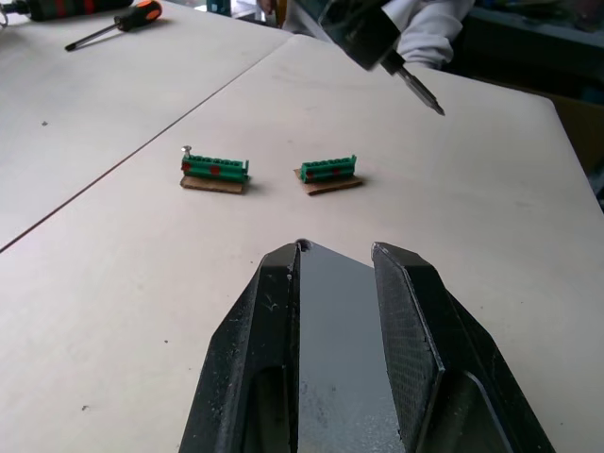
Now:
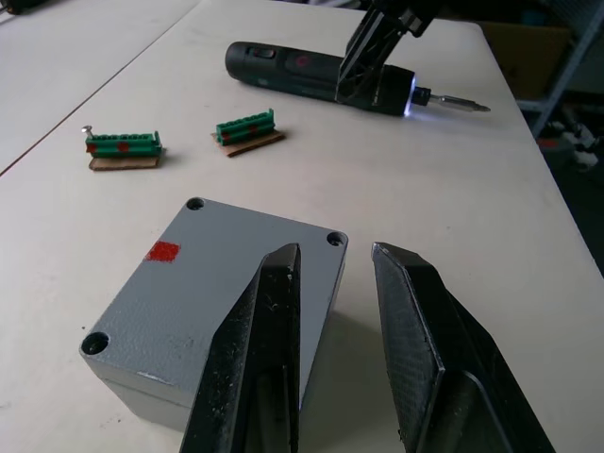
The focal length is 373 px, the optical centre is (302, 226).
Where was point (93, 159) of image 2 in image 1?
[185, 176]
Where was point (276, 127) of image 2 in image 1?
[356, 173]
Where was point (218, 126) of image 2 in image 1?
[304, 165]
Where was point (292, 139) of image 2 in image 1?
[369, 186]
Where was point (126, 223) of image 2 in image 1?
[211, 244]
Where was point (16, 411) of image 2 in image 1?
[101, 412]
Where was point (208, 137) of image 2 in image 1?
[291, 173]
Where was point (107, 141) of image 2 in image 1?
[201, 162]
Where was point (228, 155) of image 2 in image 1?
[309, 193]
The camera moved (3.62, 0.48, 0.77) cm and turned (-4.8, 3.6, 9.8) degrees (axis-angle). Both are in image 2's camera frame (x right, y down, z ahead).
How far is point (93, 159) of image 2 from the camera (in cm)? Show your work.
Same point in image 1: (185, 176)
Lens distortion: small
With the camera's turn undone = (185, 176) rotated by (4.8, -3.6, -9.8) degrees = (147, 166)
Disparity in x = 147 - 93 = 54 px
Pixels from centre = 147 - 302 = -155 px
Depth = (focal length · move right - pixels from centre · move ahead) / disparity = (373 · 3.62 - (-155) · 0.77) / 54 = (1350.26 - (-119.35)) / 54 = 1469.61 / 54 = 27.2 cm
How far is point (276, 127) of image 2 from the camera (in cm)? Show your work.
Same point in image 1: (356, 173)
Lens distortion: small
With the camera's turn undone = (356, 173) rotated by (4.8, -3.6, -9.8) degrees = (320, 135)
Disparity in x = 320 - 276 = 44 px
Pixels from centre = 320 - 302 = 18 px
Depth = (focal length · move right - pixels from centre · move ahead) / disparity = (373 · 3.62 - 18 · 0.77) / 44 = (1350.26 - 13.86) / 44 = 1336.4 / 44 = 30.4 cm
